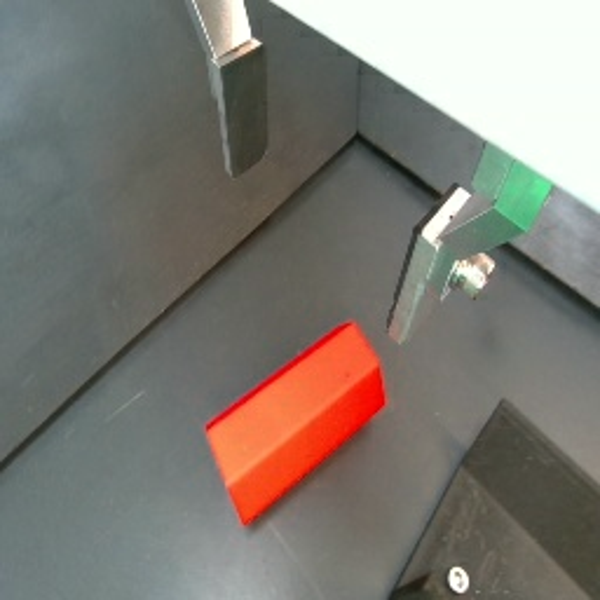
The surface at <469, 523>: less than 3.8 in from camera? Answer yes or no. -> No.
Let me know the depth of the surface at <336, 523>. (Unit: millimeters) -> 220 mm.
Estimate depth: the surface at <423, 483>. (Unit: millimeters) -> 229 mm.
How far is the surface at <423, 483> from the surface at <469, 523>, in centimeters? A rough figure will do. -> 3 cm.
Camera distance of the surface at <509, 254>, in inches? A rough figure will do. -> 12 in.
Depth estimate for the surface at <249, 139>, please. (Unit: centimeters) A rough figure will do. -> 17 cm.
